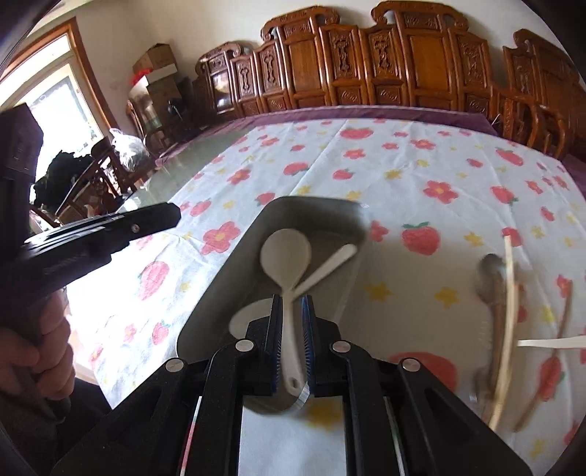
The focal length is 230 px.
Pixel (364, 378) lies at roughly 0.061 m from the camera.
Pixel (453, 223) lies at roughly 0.232 m from the camera.
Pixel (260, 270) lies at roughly 0.258 m from the camera.
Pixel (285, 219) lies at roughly 0.270 m from the camera.
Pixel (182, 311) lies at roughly 0.255 m from the camera.
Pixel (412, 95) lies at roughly 0.824 m from the camera.
